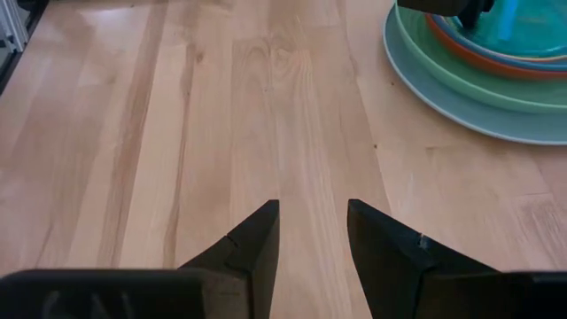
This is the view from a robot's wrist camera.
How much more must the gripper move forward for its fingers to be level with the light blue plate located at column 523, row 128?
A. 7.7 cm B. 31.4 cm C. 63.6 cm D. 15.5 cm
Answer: D. 15.5 cm
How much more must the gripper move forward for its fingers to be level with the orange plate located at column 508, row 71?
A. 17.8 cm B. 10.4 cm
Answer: A. 17.8 cm
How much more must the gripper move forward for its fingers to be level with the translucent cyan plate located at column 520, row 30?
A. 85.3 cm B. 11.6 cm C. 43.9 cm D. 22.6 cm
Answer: D. 22.6 cm
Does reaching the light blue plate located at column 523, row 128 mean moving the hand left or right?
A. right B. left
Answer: A. right
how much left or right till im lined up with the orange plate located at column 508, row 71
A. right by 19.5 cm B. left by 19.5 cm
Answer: A. right by 19.5 cm
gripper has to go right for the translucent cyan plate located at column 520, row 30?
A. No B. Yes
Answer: B. Yes
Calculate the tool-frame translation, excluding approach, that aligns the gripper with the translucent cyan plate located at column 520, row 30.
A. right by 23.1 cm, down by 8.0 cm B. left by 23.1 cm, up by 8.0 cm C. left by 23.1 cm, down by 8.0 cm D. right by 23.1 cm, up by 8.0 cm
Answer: D. right by 23.1 cm, up by 8.0 cm
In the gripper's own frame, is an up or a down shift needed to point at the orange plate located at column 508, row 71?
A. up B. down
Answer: A. up
